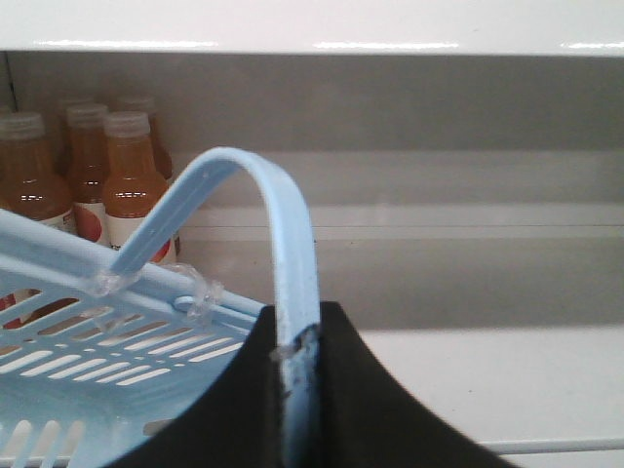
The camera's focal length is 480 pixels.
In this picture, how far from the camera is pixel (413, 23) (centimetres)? 22.4
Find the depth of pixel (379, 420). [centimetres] 7.3
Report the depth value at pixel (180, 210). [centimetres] 14.1
